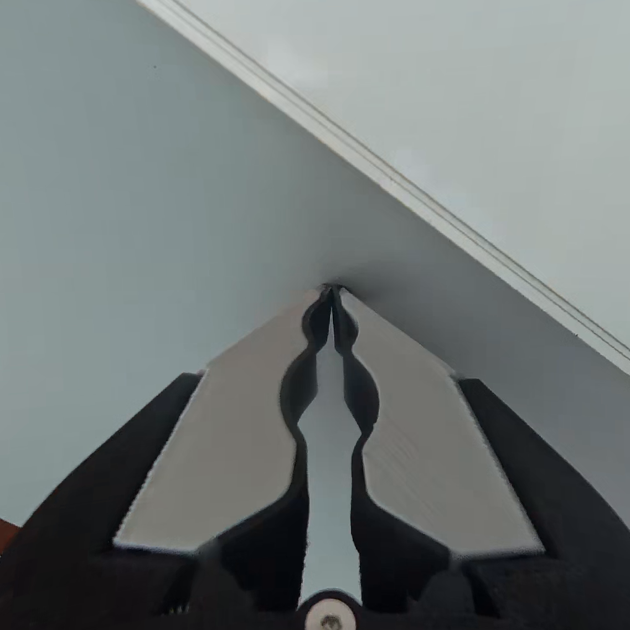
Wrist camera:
Q: Estimate how far from the lens the spot at pixel (x=342, y=170) is.
1) 14 centimeters
2) 9 centimeters
3) 6 centimeters
A: 1) 14 centimeters
Q: Where along the depth axis is the spot at pixel (x=84, y=73), counting from the camera?
1) 7 centimeters
2) 27 centimeters
3) 54 centimeters
4) 14 centimeters
A: 4) 14 centimeters
Q: Is the spot at pixel (x=401, y=316) out past 30 centimeters from the camera?
1) Yes
2) No
A: 2) No
Q: Would you say the spot at pixel (x=110, y=161) is behind the spot at pixel (x=85, y=396), depth-wise, from the camera's view?
1) Yes
2) No
A: 2) No
Q: The spot at pixel (x=514, y=81) — depth?
1) 8 centimeters
2) 12 centimeters
A: 2) 12 centimeters
Q: Give me the range from the camera to the spot at pixel (x=500, y=119).
1) 13 centimeters
2) 8 centimeters
3) 20 centimeters
A: 1) 13 centimeters
